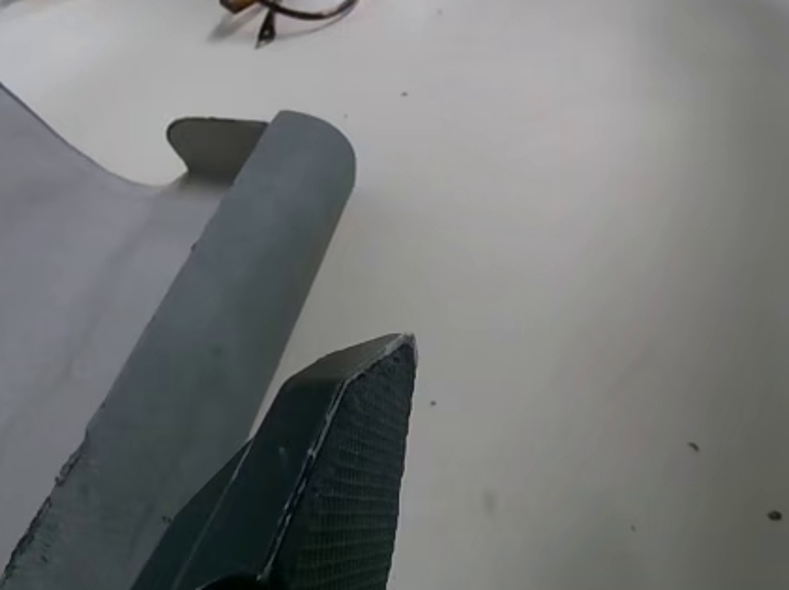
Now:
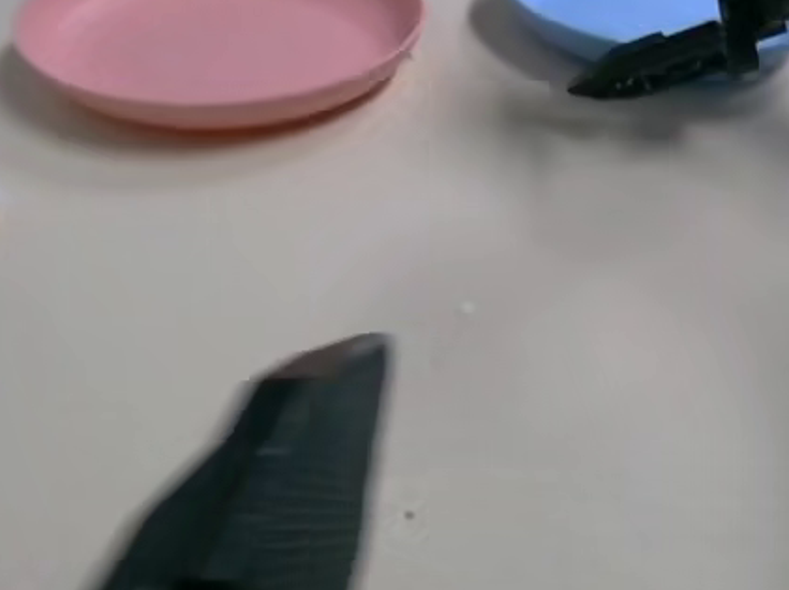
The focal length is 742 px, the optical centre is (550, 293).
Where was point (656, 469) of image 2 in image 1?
[591, 52]
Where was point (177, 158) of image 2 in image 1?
out of view
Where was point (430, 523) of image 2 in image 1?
[406, 89]
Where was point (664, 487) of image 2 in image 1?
[595, 62]
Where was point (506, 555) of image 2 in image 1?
[459, 103]
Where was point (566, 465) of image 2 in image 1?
[519, 54]
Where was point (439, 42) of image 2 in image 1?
out of view
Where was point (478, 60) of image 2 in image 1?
out of view
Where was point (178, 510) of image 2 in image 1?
on the gripper
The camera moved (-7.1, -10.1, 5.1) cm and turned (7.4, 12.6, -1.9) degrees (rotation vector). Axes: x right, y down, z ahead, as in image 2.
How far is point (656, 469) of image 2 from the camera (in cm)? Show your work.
In image 1: (591, 52)
Lens distortion: small
With the camera's turn undone = (591, 52) rotated by (-7.4, -12.6, 1.9) degrees = (434, 151)
Shift in y = 151 - 469 = -318 px
Pixels from centre = 151 - 293 = -142 px
Depth = (focal length × move down - pixels from centre × move ahead) / shift = (742 × (-10.1) - (-142) × 5.1) / (-318) = (-7494.2 - (-724.2)) / (-318) = -6770 / (-318) = 21.3 cm
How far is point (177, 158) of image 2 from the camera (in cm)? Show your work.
In image 1: out of view, so can't triangulate
Depth ≈ 29.9 cm
